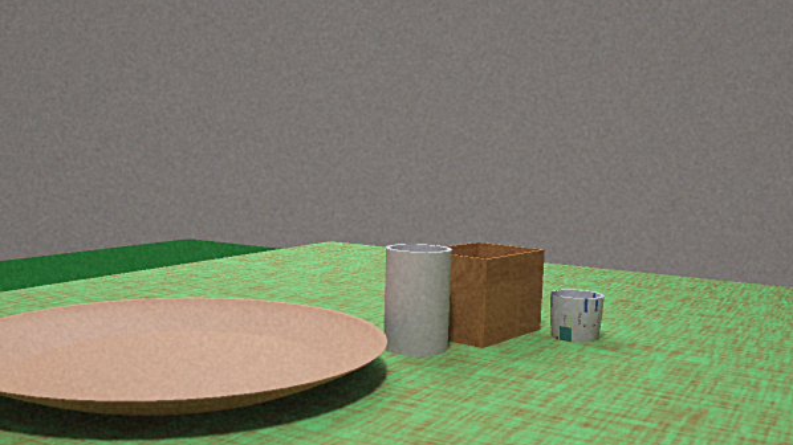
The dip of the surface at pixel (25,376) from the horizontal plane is 0°.
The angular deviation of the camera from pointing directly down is 85°.
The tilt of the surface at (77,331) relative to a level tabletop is 25°.
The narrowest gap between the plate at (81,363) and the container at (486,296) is 6.0 cm.
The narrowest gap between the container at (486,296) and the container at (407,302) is 1.1 cm.
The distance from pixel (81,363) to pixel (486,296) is 28.0 cm.
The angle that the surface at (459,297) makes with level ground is 90°.
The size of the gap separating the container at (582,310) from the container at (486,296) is 1.3 cm.
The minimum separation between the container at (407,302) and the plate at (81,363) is 1.4 cm.
